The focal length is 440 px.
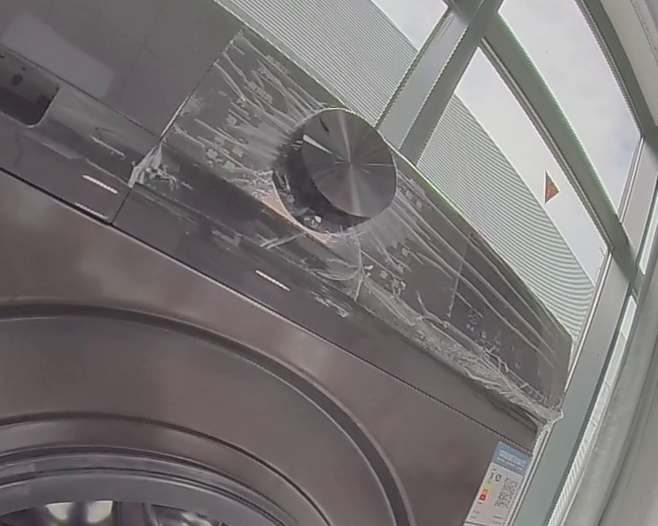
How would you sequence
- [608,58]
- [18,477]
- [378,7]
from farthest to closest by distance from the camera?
[608,58], [378,7], [18,477]

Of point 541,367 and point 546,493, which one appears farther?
point 546,493

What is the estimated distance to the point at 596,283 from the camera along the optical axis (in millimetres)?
2004

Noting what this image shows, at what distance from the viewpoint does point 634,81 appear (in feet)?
6.979

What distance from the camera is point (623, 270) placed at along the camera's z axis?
202.9 centimetres

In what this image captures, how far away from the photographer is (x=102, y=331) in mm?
184

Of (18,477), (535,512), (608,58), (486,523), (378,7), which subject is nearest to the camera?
(18,477)

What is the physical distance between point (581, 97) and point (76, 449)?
7.496 ft

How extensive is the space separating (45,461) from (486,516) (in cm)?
32.5

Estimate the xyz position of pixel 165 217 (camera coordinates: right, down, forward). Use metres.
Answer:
(-0.071, -0.022, 0.193)

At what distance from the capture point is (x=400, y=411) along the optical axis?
0.848ft

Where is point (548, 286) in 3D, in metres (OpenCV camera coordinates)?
(0.927, 0.063, 1.730)

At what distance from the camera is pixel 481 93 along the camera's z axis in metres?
1.469

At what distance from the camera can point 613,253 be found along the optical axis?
201.6 cm

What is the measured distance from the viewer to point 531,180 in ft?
5.433

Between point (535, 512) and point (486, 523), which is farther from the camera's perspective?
point (535, 512)

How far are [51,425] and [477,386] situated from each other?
265mm

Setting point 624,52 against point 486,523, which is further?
point 624,52

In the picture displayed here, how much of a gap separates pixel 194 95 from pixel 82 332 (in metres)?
0.114

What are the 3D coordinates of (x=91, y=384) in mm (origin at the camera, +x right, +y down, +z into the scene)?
(-109, 49, 184)

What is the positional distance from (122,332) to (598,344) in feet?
7.296

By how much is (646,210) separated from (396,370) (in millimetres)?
2606

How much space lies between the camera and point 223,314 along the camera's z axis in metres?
0.206
